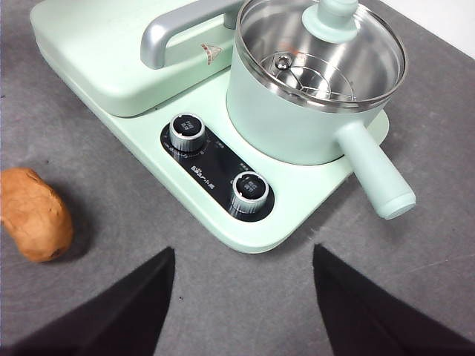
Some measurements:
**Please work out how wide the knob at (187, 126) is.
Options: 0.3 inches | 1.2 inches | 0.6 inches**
1.2 inches

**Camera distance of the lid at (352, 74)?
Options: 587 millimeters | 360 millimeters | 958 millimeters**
360 millimeters

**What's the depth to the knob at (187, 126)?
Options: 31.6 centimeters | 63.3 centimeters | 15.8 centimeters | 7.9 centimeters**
31.6 centimeters

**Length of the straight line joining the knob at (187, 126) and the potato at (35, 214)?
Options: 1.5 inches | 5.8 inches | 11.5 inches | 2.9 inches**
5.8 inches

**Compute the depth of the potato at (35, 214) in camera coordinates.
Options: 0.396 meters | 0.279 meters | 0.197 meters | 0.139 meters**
0.279 meters

